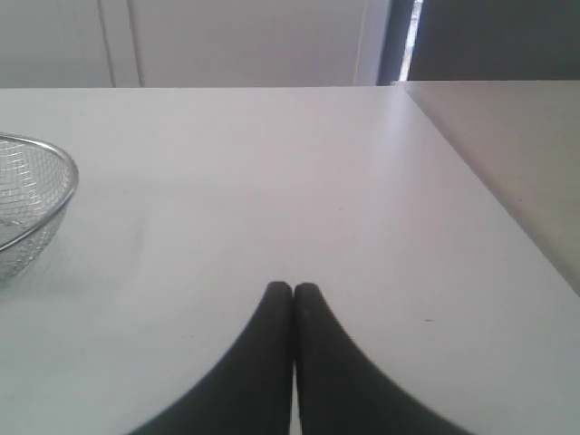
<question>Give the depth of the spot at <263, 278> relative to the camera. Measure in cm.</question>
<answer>36.2</answer>
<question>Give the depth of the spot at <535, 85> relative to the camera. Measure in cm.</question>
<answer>76.0</answer>
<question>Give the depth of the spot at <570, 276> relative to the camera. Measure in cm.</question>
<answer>37.9</answer>
